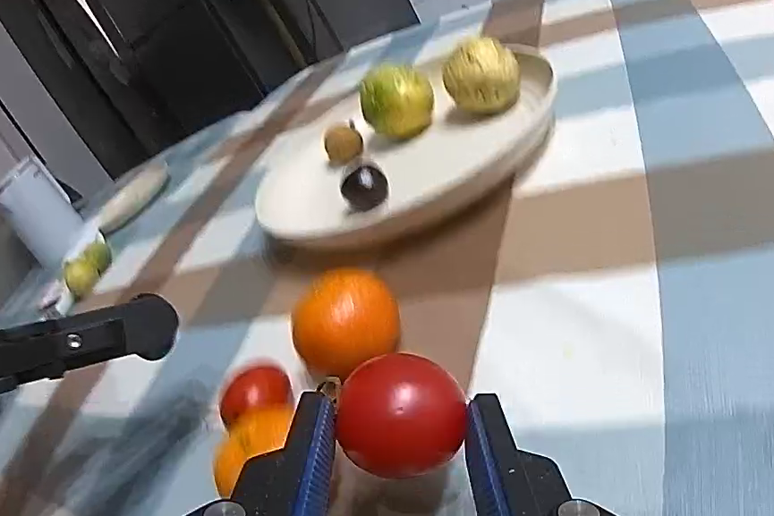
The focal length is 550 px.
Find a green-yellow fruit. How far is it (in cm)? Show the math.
Pixel: (395, 97)
Endpoints: (396, 64), (396, 138)
Apparent size = 138 - 64 = 74 px
True size ~ 4.9 cm
Distance = focal length * true size / apparent size = 550 * 4.9 / 74 = 36.4 cm
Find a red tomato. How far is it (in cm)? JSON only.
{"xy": [399, 408], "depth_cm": 11.6}
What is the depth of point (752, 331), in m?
0.150
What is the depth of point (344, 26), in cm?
244.7
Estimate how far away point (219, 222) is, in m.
0.429
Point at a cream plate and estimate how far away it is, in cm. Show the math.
Pixel: (290, 198)
Endpoints: (255, 214), (555, 92)
Apparent size = sqrt((555 - 255)**2 + (214 - 92)**2) = 324 px
True size ~ 19.4 cm
Distance = focal length * true size / apparent size = 550 * 19.4 / 324 = 32.9 cm
